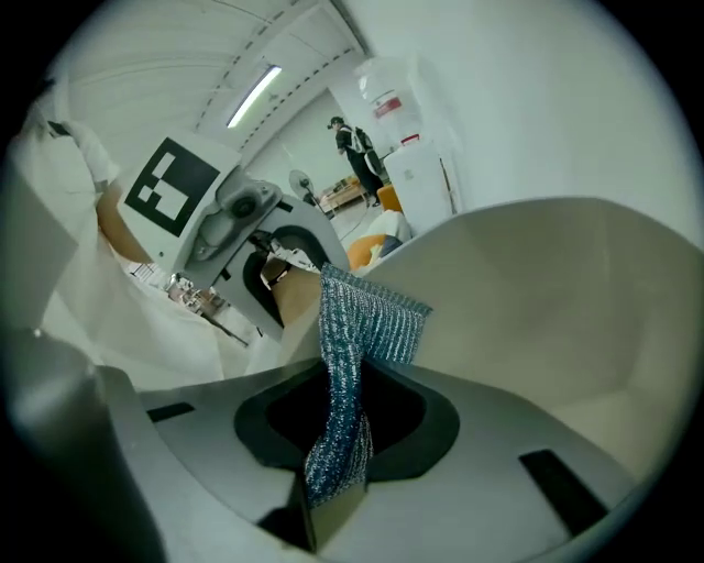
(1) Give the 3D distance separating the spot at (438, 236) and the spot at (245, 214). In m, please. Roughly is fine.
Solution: 0.14m or so.
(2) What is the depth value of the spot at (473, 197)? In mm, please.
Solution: Its depth is about 715mm.
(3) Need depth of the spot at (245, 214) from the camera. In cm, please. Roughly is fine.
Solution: Estimated at 11cm.
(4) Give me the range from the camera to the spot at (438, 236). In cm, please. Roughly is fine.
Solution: The camera is 11cm from the spot at (438, 236).
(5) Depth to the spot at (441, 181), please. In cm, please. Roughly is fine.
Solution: The spot at (441, 181) sits about 83cm away.
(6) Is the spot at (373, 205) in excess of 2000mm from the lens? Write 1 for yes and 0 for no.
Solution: 1
